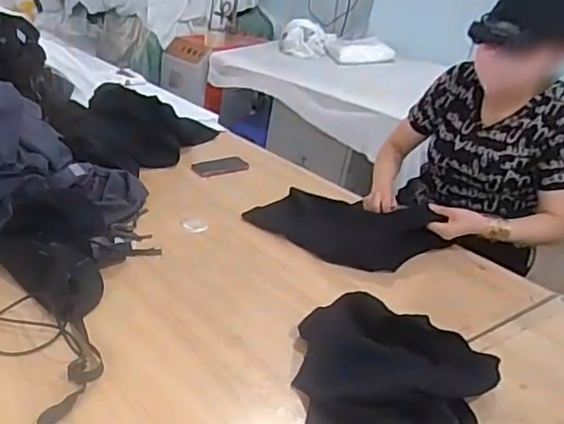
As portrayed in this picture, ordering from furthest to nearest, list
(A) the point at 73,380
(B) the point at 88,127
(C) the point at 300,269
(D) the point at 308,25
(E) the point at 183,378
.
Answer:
1. (D) the point at 308,25
2. (B) the point at 88,127
3. (C) the point at 300,269
4. (E) the point at 183,378
5. (A) the point at 73,380

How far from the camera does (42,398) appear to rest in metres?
0.737

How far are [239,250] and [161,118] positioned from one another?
60.9cm

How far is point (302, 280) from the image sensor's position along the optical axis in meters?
1.120

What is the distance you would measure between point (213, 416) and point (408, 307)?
1.661 ft

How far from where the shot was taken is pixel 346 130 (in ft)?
8.014

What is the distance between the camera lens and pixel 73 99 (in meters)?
1.765

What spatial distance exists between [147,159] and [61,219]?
51.1 cm

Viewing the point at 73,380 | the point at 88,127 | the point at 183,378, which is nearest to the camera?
the point at 73,380

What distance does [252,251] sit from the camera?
3.955 ft

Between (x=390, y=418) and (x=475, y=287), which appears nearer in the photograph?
(x=390, y=418)

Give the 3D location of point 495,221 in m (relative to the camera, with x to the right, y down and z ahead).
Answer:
(0.438, 0.032, 1.324)

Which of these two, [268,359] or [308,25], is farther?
[308,25]

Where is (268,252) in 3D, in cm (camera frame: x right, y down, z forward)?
(-3.3, 8.9, 120.2)

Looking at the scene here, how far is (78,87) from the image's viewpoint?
5.860ft

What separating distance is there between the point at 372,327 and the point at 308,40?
81.82 inches

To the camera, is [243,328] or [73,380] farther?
[243,328]

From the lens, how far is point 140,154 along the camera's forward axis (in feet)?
4.973

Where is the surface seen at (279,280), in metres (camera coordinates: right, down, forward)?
(-0.010, 0.137, 1.109)

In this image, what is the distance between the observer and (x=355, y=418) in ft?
2.626

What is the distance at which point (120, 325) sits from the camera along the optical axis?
92.7 cm

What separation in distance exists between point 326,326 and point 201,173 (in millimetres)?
768

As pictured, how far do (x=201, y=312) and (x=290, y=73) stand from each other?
1.852 meters
